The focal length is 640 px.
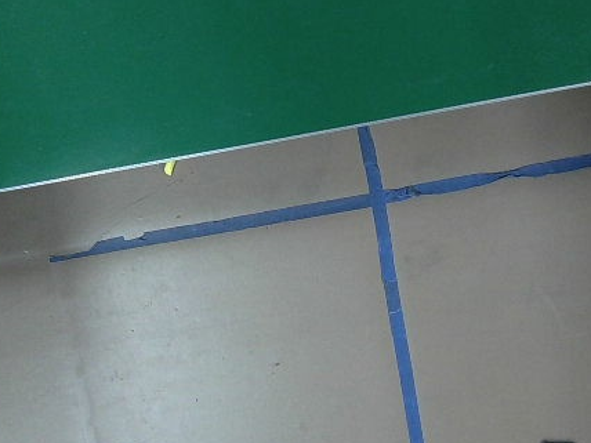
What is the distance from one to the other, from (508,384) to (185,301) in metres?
0.251

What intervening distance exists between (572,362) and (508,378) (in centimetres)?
4.8

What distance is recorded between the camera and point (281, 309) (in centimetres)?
48.2

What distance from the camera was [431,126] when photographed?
46.5 centimetres

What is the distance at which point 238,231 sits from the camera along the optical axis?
47.9 centimetres

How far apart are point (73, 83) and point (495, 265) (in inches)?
12.54

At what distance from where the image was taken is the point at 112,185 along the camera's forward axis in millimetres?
481

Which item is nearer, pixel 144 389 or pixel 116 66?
pixel 116 66

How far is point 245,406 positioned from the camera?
0.490 meters

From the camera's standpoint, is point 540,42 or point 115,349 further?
point 115,349

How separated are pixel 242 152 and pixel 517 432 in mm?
295

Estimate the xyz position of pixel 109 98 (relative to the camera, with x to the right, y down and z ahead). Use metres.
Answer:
(-0.118, -0.078, 0.405)

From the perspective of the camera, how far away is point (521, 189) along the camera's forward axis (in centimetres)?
46.6

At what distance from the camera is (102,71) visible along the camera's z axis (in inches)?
15.91

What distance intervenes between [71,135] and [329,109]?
0.165 metres

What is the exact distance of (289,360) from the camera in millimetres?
485

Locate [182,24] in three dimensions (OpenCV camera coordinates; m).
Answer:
(-0.070, -0.123, 0.399)

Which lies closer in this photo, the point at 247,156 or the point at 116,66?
the point at 116,66

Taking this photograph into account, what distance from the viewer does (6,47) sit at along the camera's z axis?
40.6cm

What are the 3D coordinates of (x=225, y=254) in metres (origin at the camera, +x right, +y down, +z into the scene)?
(-0.053, 0.025, 0.481)

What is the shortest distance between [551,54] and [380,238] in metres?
0.170
